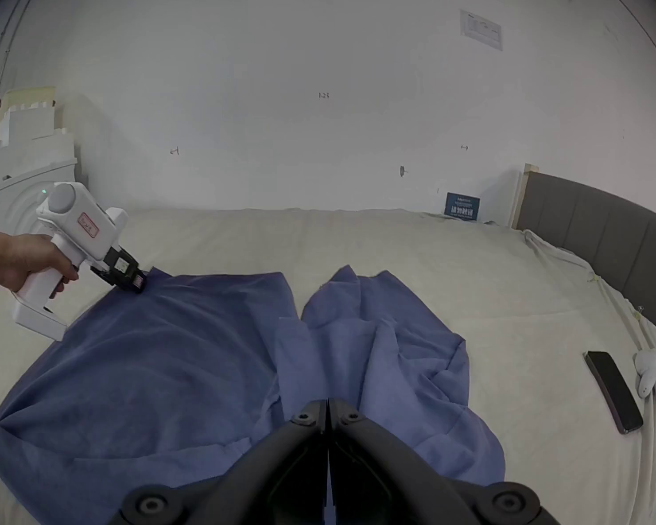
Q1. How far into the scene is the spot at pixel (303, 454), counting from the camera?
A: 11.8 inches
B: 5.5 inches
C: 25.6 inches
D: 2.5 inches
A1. D

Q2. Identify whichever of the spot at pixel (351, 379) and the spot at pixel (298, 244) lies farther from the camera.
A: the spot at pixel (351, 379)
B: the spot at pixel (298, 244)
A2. B

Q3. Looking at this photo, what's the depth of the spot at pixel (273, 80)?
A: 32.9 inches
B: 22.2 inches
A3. A

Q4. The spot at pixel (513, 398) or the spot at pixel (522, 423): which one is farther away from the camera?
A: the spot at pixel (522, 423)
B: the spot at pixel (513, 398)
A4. B

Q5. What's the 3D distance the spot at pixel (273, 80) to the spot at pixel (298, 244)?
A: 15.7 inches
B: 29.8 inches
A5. B

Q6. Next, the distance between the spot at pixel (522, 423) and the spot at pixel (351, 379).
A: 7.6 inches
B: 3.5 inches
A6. A

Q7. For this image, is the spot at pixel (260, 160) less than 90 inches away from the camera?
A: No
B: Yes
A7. B

